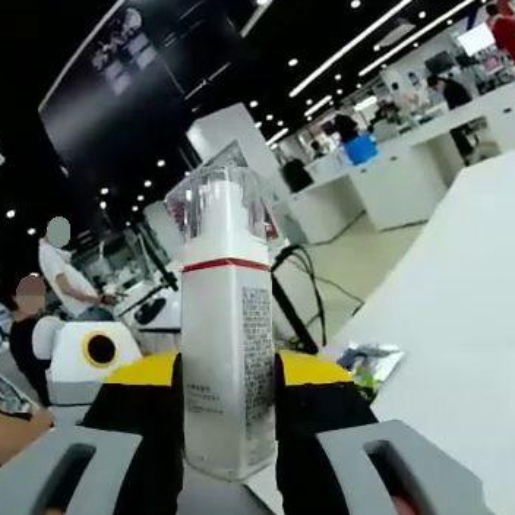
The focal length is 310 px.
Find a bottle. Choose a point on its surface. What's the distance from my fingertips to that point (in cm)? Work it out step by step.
Where the fingertips would meet: pixel (253, 346), depth ≈ 12.8 cm
Bottle: pixel (227, 348), depth ≈ 9.4 cm
Forward = object depth − fingertip depth = 9.4 − 12.8 = -3.4 cm
Right of the fingertips ≈ -1.1 cm
Down from the fingertips ≈ -1.4 cm
Distance = √(forward² + right² + down²) = √((-3.4)² + (-1.1)² + (-1.4)²) = 3.8 cm
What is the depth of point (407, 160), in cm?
238.4
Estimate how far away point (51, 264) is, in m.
2.03
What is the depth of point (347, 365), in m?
0.42
